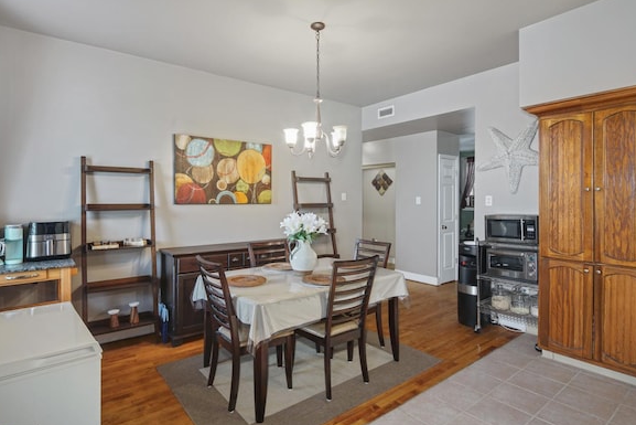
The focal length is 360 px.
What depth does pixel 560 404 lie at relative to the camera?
2.38m

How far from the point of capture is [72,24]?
291cm

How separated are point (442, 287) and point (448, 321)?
157 centimetres

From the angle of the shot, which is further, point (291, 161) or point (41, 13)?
point (291, 161)

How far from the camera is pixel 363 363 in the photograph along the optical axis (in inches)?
103

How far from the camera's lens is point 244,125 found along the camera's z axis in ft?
14.1

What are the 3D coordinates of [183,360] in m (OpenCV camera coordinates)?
(-1.15, 1.26, 3.04)

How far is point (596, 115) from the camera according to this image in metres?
2.72

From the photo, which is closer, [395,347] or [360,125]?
[395,347]

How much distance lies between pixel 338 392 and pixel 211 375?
3.05ft

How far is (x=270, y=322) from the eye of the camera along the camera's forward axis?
215 cm

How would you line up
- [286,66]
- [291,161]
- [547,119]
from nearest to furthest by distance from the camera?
[547,119] → [286,66] → [291,161]

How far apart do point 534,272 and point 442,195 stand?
2430 millimetres

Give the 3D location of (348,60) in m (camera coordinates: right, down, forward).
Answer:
(0.31, -1.55, 3.66)

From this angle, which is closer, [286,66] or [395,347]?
[395,347]

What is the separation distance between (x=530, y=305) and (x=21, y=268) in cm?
439

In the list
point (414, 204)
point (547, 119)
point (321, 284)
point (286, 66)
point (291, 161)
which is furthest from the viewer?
point (414, 204)

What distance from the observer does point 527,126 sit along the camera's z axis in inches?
144

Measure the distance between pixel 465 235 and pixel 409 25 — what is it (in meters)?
4.81

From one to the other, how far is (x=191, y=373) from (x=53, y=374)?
5.60 ft

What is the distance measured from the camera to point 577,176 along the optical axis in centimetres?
281

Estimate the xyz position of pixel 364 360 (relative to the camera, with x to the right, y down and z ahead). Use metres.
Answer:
(0.34, 1.08, 2.62)

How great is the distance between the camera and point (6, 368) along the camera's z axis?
3.82 ft
